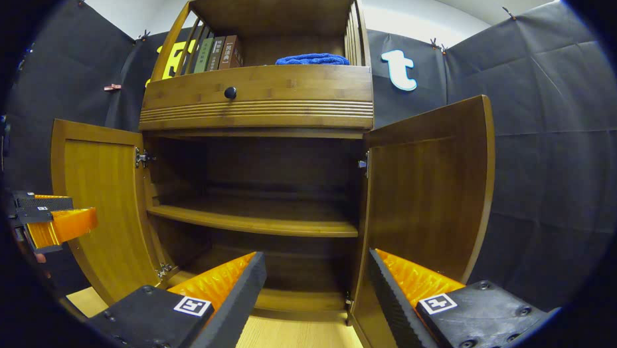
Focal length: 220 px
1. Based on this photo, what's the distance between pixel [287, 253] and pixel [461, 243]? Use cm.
Around 80.7 cm.
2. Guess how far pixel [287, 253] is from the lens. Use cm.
Around 85.4 cm.
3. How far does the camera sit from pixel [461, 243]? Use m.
Around 0.145 m.
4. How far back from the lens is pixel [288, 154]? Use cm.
Around 83.1 cm.
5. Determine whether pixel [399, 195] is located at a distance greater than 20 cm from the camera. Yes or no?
Yes.
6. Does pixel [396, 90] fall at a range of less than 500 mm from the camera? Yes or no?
No.
